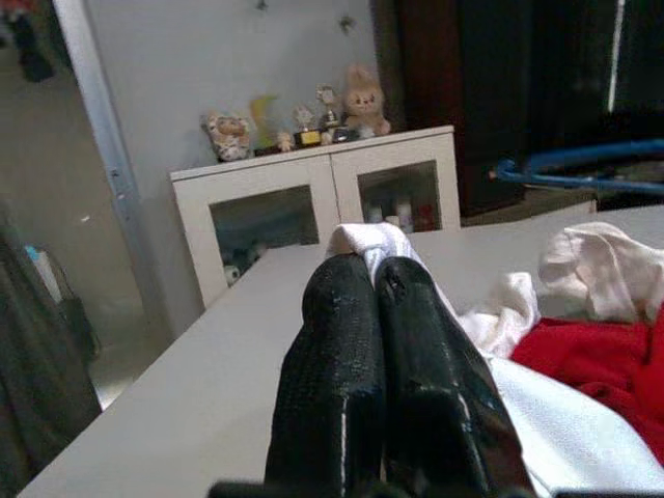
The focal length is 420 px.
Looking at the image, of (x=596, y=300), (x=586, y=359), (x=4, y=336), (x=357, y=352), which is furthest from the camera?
(x=4, y=336)

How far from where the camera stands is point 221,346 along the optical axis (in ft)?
1.516

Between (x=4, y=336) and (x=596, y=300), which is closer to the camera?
(x=596, y=300)

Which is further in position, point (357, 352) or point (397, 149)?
point (397, 149)

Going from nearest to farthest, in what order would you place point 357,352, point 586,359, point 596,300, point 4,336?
1. point 357,352
2. point 586,359
3. point 596,300
4. point 4,336

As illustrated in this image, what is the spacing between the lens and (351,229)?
10.1cm

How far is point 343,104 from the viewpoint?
136.9 cm

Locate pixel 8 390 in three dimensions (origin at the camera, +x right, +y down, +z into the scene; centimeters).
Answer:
(-80.3, 34.6, 102.6)

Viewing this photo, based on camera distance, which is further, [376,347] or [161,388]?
[161,388]

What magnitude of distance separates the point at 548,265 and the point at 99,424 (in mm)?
421

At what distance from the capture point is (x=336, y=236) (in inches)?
4.13

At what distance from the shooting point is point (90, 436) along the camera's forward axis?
0.336 metres

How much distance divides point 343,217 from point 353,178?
0.331 feet

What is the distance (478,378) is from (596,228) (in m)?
0.384

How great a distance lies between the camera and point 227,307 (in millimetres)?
577

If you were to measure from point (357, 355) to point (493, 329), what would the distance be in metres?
0.252

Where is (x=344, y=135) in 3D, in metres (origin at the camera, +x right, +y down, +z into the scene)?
(0.026, -0.303, 1.104)

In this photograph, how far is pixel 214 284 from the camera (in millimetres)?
976

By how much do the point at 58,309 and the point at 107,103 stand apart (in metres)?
0.590

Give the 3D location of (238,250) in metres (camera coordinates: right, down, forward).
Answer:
(-0.230, 0.001, 0.996)

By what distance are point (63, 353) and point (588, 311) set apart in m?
1.169

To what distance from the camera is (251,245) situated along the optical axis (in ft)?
3.298

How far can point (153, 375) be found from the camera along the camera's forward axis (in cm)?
42.2
